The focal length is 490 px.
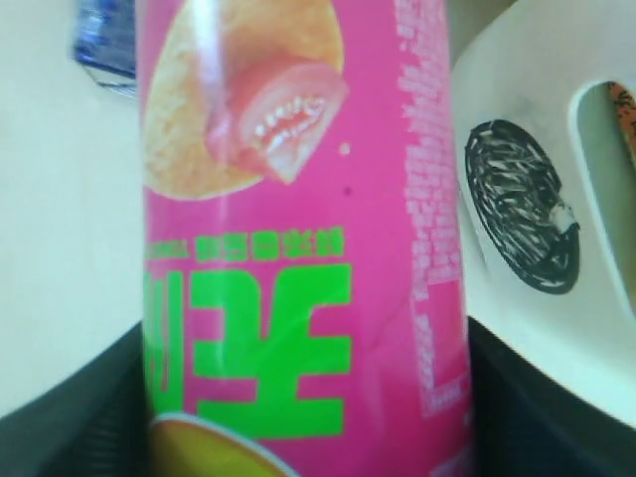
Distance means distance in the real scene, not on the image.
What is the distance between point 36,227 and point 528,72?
19.5 centimetres

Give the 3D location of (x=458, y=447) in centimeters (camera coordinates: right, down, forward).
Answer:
(2.3, 3.8, 8.1)

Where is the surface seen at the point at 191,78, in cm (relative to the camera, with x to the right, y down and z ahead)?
(-2.0, -2.2, 7.7)

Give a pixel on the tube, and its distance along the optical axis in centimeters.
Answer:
(297, 248), 7.1 centimeters

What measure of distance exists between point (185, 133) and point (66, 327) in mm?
165

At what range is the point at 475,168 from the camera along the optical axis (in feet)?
0.686

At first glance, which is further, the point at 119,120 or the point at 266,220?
the point at 119,120

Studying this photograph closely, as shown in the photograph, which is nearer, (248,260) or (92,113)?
(248,260)

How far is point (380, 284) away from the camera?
0.073 m

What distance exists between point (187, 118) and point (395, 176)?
34 millimetres

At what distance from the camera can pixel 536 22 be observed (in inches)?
6.01

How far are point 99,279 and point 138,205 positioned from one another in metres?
0.035

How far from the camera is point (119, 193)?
209 millimetres

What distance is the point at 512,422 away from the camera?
79mm

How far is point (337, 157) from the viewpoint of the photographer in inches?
2.90

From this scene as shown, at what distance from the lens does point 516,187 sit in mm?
181

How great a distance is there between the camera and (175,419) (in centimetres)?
7.5
